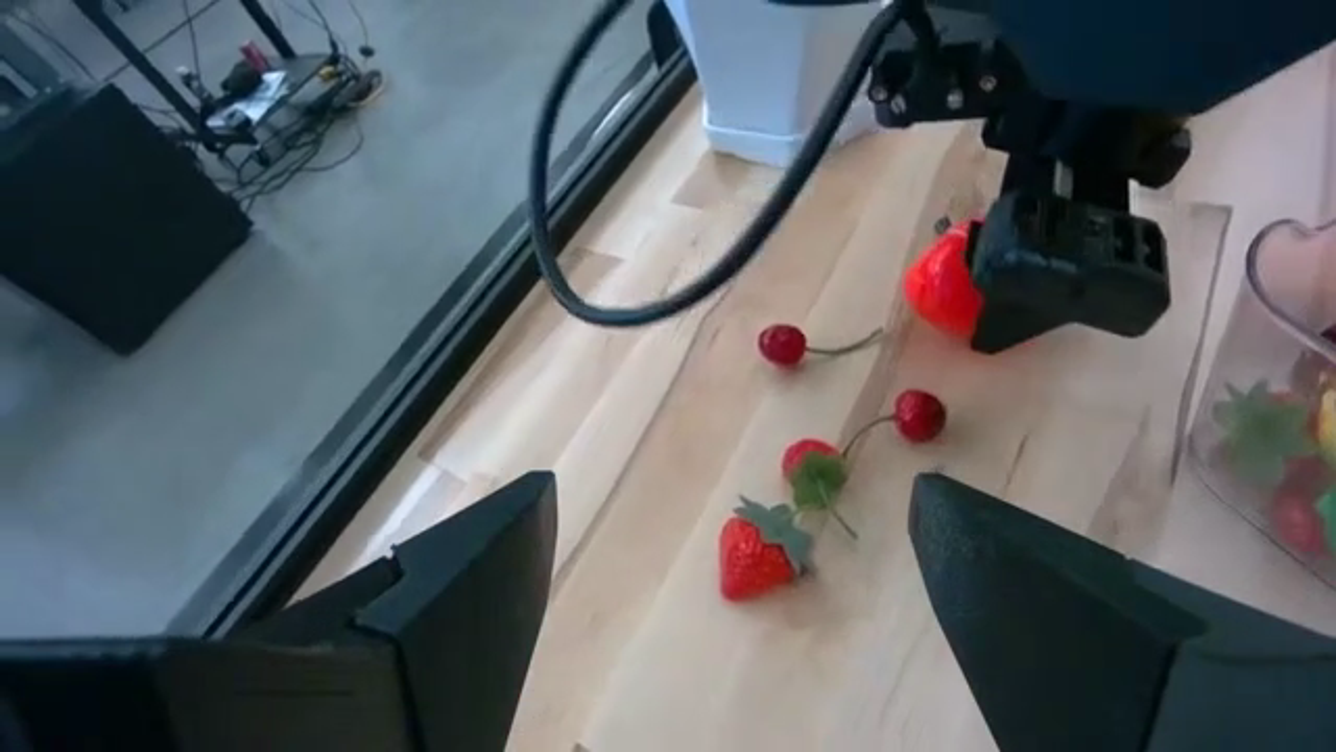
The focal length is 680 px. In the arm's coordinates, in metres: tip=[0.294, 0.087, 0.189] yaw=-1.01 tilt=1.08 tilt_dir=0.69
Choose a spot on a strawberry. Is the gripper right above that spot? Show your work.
Strawberry: pixel (754, 554)
Going straight down, the gripper lands: below the image
Error right in the image ≈ -0.015 m
Error up in the image ≈ 0.070 m
Image right, in the arm's axes = (cos(yaw), sin(yaw)) = (cos(-1.01), sin(-1.01)) = (0.532, -0.847)
Image up, in the arm's axes = (-sin(yaw), cos(yaw)) = (0.847, 0.532)
Move = error right · image right + error up · image up = -0.015 · (0.532, -0.847) + 0.070 · (0.847, 0.532) = (0.051, 0.050) m
New position = tip + move = (0.294, 0.087) + (0.051, 0.050) = (0.345, 0.137) m
Length of the move = √(0.051² + 0.050²) = 0.071 m
Lined up (within 0.02 m)? 0.071 ≥ 0.02, so no
